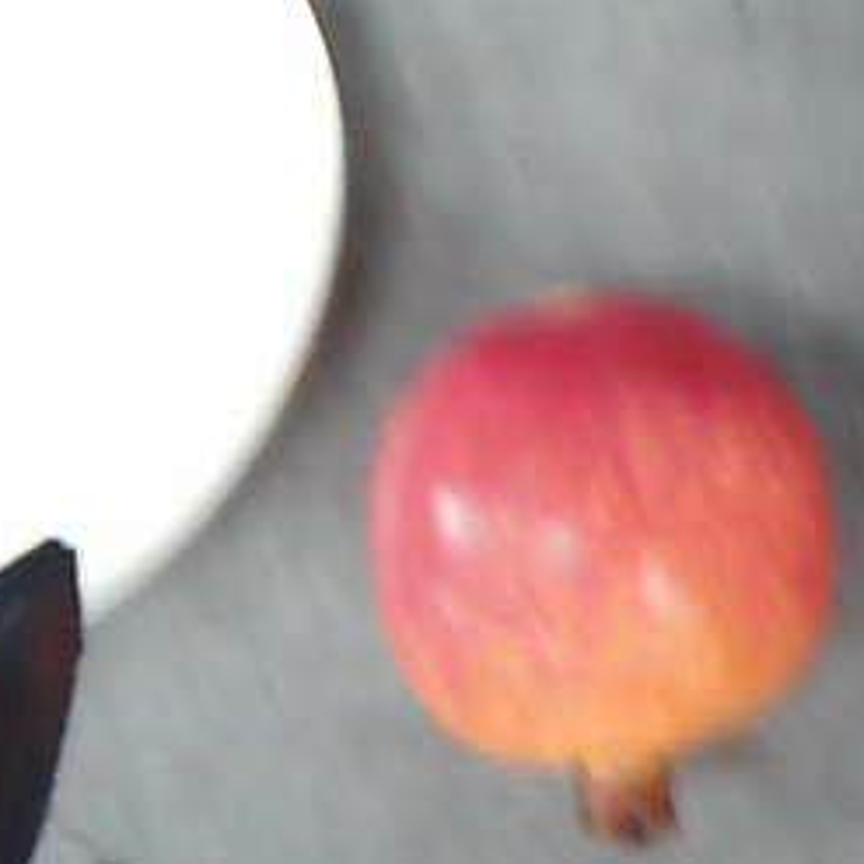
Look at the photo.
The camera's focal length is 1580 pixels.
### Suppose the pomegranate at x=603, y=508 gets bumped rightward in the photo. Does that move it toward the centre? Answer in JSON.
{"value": "no"}

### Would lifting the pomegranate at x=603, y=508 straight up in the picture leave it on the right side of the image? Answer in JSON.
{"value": "yes"}

